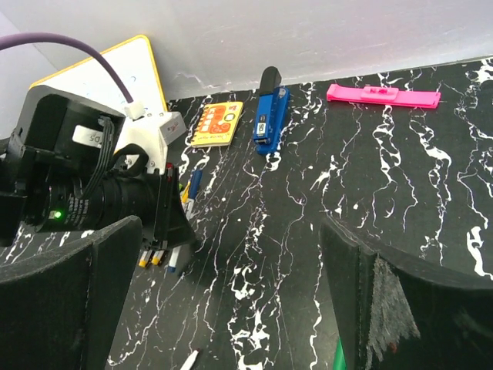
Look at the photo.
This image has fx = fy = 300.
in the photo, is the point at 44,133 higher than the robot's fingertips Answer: yes
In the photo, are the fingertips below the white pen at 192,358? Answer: no
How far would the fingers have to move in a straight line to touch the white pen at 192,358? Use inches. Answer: around 10.1 inches
